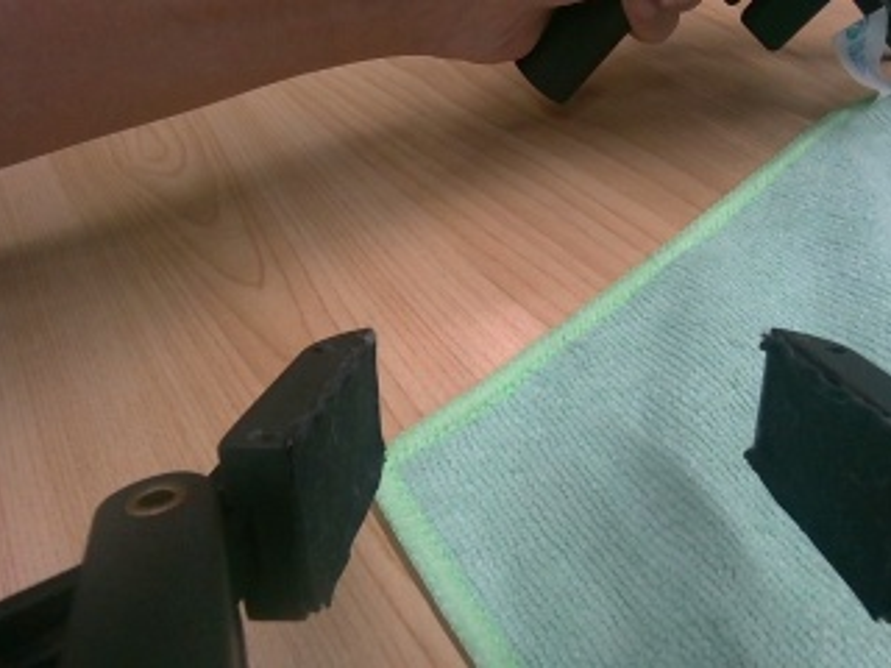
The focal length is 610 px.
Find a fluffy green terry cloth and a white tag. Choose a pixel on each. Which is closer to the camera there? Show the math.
Fluffy green terry cloth: at (605, 549), depth ≈ 12.6 cm
White tag: at (858, 43), depth ≈ 19.8 cm
Comparison: 12.6 < 19.8
Closer: fluffy green terry cloth
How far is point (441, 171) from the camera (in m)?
0.209
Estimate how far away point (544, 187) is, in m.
0.199
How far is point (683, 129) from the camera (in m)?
0.212
